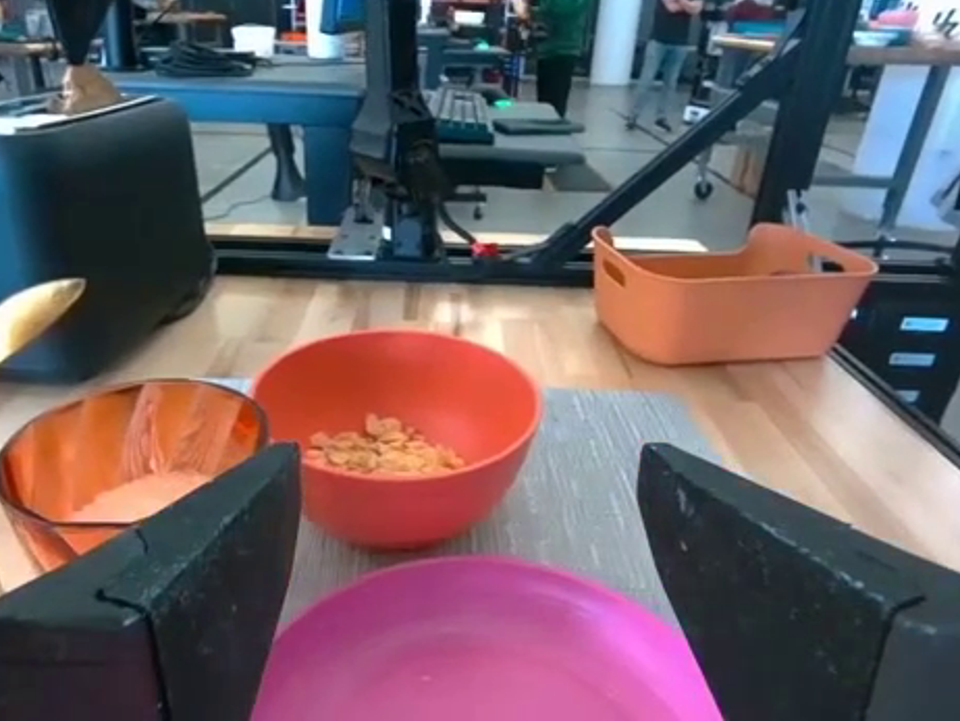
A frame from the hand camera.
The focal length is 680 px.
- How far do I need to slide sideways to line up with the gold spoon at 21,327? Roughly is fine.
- 138 mm left
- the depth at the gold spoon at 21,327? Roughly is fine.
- 218 mm
